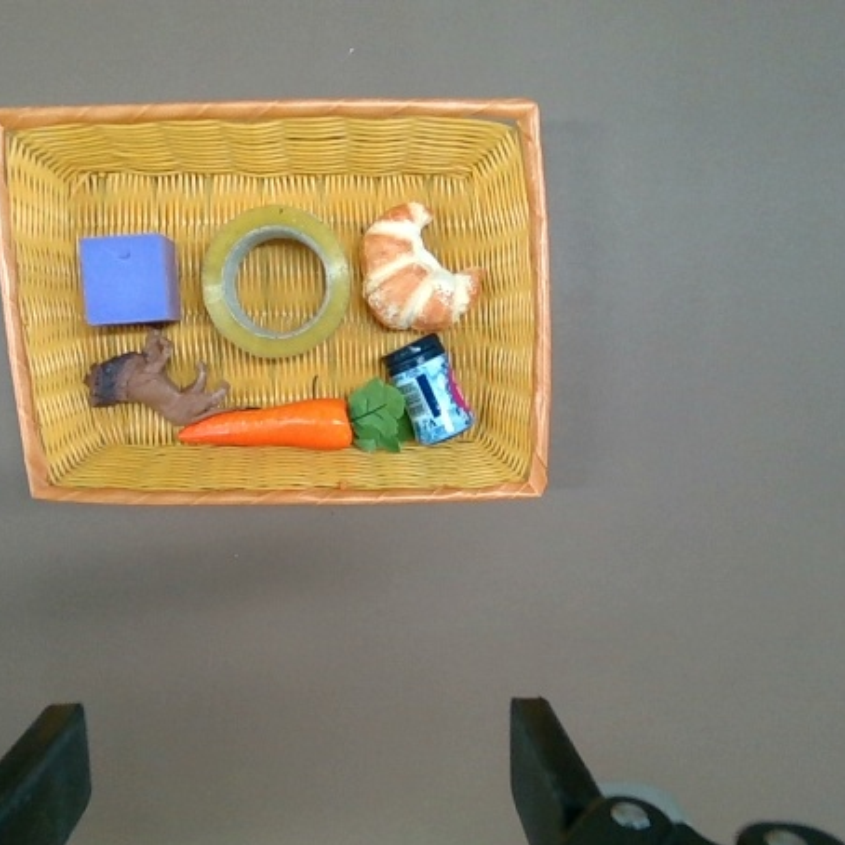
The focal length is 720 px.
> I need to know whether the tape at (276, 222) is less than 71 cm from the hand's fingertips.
yes
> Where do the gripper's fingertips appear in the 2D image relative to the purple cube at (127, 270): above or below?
below
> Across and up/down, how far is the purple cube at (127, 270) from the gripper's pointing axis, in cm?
left 14.5 cm, up 14.7 cm
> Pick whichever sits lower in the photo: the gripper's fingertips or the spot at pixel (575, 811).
the spot at pixel (575, 811)
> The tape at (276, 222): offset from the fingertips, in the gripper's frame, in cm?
left 4.0 cm, up 18.5 cm, forward 40.1 cm
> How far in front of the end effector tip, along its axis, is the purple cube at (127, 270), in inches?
about 14.8 in
